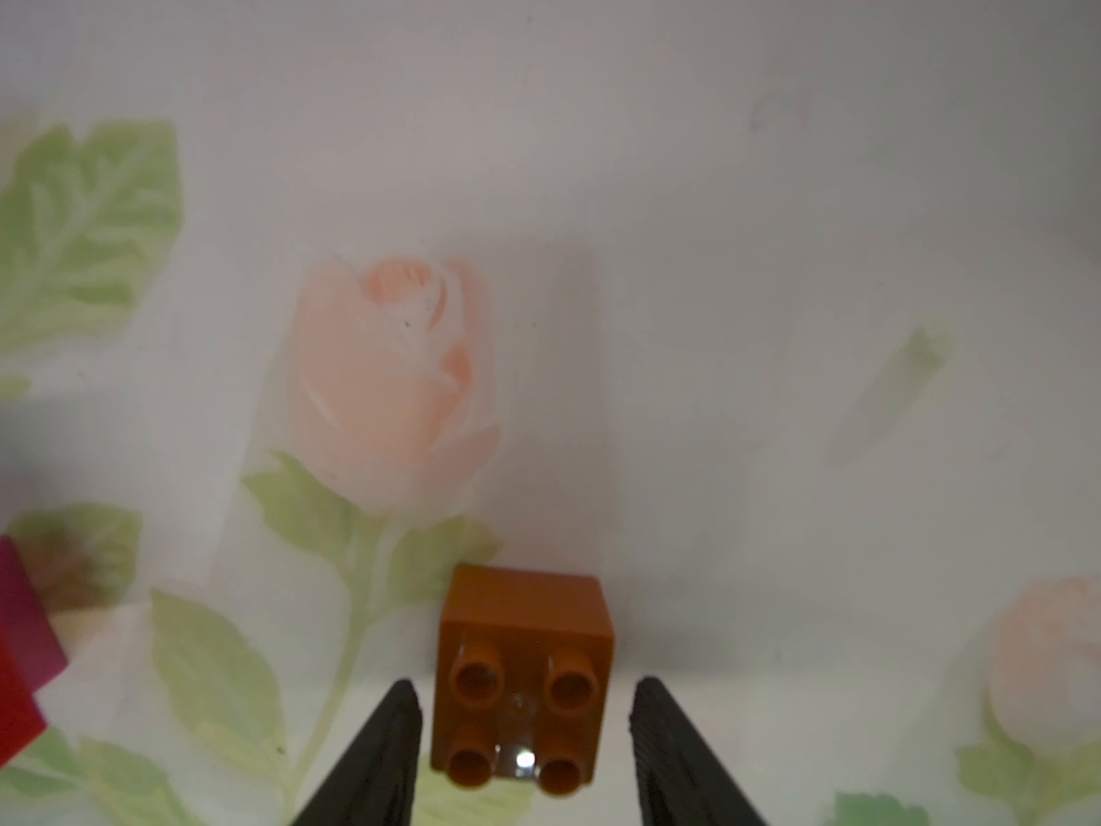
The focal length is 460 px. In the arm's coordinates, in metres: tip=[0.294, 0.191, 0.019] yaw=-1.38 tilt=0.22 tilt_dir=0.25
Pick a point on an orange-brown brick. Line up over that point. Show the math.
Orange-brown brick: pixel (526, 649)
Spot straight below the gripper: (528, 695)
Gap right in the image ~ 0.000 m
Gap up in the image ~ 0.015 m
Image right, in the arm's axes = (cos(yaw), sin(yaw)) = (cos(-1.38), sin(-1.38)) = (0.190, -0.982)
Image up, in the arm's axes = (-sin(yaw), cos(yaw)) = (0.982, 0.190)
Move = gap right * image right + gap up * image up = 0.000 * (0.190, -0.982) + 0.015 * (0.982, 0.190) = (0.015, 0.003) m
New position = tip + move = (0.294, 0.191) + (0.015, 0.003) = (0.309, 0.194) m
Length of the move = sqrt(0.015**2 + 0.003**2) = 0.015 m
Lined up to begin with (within 0.02 m)? 0.015 < 0.02, so yes
